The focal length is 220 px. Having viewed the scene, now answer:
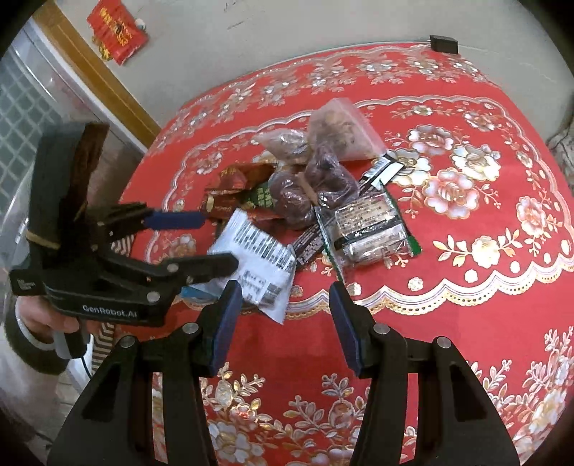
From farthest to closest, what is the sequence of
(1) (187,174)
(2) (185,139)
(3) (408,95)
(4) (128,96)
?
(4) (128,96), (2) (185,139), (1) (187,174), (3) (408,95)

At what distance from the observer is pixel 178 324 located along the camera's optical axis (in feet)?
0.68

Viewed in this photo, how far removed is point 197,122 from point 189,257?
0.43 meters

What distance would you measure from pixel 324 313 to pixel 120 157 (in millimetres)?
816

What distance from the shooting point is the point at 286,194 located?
179 mm

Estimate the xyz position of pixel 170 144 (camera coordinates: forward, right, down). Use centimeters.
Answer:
(43.7, -26.5, -21.0)

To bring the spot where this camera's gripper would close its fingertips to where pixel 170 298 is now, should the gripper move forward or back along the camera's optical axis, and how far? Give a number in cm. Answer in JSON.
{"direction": "back", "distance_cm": 2.5}

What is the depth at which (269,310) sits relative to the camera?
0.17m

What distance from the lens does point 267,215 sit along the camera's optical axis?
0.621ft

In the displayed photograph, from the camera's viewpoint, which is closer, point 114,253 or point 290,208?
point 114,253

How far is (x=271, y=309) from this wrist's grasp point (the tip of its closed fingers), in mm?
44

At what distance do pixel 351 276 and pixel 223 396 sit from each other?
0.16 m

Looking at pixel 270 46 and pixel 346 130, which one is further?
pixel 270 46

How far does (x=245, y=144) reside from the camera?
12.01 inches

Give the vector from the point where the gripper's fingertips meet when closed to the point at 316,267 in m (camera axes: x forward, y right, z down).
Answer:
(0.053, 0.026, -0.009)

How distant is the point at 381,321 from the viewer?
0.14m

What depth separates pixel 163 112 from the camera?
0.63 m

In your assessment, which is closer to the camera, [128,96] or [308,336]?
[308,336]

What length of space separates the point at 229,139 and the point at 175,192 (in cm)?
12.3

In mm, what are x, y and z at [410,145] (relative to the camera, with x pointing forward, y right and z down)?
(199, 138, -98)

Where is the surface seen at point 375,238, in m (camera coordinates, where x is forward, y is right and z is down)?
(0.149, 0.065, 0.003)

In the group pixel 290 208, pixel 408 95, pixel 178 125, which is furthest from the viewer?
pixel 178 125

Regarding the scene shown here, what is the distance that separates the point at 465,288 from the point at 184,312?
26.4cm

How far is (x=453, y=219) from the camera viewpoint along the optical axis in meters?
0.15

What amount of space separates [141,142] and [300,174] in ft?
2.50

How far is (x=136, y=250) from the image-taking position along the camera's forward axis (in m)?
0.30

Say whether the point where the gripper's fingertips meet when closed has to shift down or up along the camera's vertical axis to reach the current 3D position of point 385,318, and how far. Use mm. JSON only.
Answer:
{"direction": "down", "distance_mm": 25}
